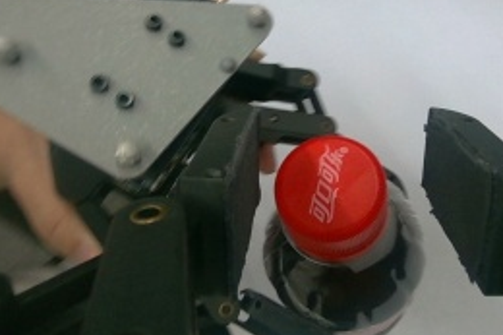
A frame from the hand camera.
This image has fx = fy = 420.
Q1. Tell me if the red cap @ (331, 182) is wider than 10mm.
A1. Yes.

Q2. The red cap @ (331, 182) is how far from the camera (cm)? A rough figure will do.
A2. Around 12cm.

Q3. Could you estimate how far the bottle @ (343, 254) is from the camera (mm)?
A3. 117mm from the camera.

